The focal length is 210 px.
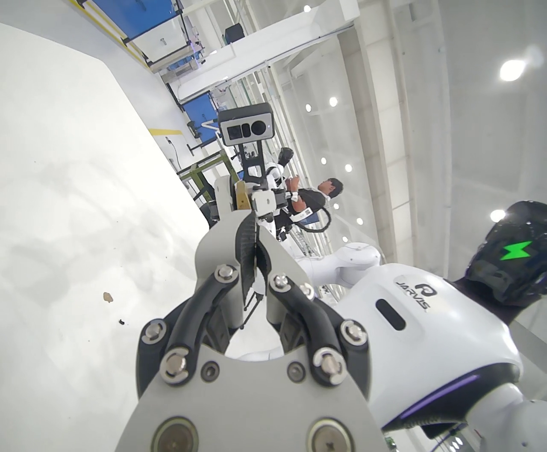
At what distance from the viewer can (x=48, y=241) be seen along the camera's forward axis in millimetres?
192

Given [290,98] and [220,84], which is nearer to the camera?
[220,84]

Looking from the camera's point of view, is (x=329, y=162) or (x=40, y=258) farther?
(x=329, y=162)

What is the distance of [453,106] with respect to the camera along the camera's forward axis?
2.422 metres

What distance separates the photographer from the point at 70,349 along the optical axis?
6.55 inches

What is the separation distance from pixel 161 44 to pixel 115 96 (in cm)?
467.1

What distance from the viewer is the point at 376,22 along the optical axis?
2641 millimetres

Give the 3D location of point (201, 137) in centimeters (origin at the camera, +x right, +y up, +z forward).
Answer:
(-151.0, 239.0, 530.5)

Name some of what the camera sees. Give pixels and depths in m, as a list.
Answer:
- small brown crumb (107, 296): 0.233 m
- brass lock (242, 194): 0.163 m

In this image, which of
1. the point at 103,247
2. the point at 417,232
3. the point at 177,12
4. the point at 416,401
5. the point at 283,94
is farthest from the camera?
the point at 283,94

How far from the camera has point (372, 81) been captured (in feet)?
9.839

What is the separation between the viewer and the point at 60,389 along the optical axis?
0.468 ft

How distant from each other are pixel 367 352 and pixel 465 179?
397.1 centimetres

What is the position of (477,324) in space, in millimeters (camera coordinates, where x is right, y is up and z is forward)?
(368, -161, 312)

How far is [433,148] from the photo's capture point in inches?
116.46

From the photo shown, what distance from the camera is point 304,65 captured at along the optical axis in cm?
445.1

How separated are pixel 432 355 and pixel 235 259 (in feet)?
1.286

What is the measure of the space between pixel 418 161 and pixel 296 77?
351.5 centimetres
